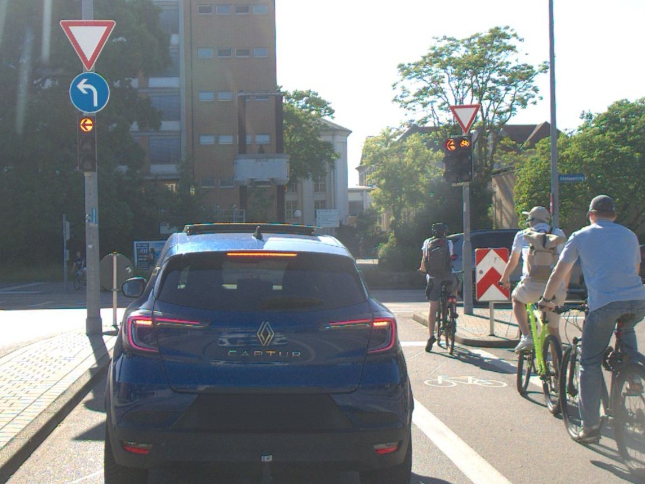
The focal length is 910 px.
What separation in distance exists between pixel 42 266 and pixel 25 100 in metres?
9.59

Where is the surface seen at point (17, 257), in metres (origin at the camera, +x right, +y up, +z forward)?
(-21.01, -1.04, 61.38)

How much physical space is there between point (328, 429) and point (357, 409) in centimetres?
19

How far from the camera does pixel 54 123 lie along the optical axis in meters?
50.2

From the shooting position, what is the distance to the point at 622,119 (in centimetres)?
4868

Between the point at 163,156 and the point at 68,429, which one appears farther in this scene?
the point at 163,156

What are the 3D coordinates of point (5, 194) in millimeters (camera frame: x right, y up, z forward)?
(-17394, 2474, 48814)

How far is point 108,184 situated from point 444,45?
1125 inches

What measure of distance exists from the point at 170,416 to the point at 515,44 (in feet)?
228

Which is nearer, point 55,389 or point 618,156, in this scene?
point 55,389

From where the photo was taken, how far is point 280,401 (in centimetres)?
488

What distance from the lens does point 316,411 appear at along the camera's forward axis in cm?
483

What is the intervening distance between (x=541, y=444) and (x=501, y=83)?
60392 mm

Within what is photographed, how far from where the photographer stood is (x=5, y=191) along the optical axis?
48780mm

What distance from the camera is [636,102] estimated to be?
46.6 meters

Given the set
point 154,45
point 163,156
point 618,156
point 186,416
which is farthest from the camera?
point 163,156

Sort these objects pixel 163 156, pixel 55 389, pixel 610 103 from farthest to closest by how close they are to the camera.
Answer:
pixel 163 156 → pixel 610 103 → pixel 55 389

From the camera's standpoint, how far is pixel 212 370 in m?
4.82

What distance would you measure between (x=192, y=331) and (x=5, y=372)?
17.6 feet

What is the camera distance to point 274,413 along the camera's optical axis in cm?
498

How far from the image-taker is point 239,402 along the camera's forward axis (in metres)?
4.86

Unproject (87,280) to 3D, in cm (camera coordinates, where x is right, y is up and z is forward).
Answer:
(-1128, -176, 4295)

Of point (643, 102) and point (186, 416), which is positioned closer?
point (186, 416)
